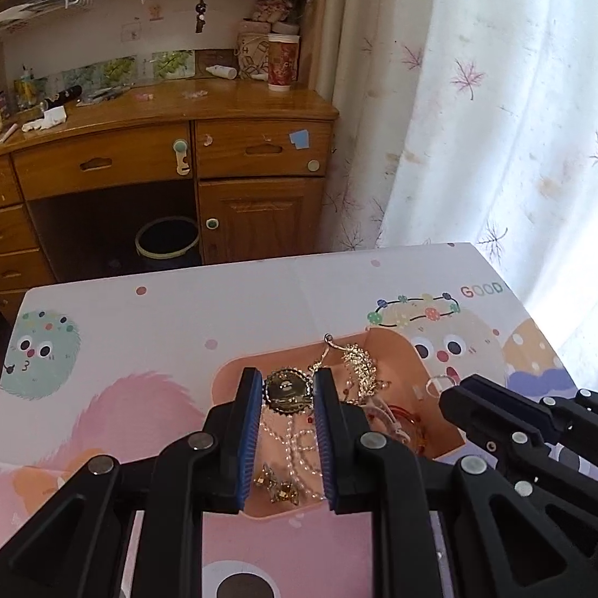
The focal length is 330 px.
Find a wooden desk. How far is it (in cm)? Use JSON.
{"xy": [168, 152], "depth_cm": 70.7}
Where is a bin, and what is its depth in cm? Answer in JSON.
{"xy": [168, 241], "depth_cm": 112.4}
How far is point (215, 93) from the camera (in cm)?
79.5
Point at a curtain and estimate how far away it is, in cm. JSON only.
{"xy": [541, 109], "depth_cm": 28.7}
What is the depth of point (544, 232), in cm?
33.7
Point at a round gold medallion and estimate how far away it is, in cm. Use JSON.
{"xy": [288, 394], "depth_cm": 12.3}
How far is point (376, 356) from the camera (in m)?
0.316
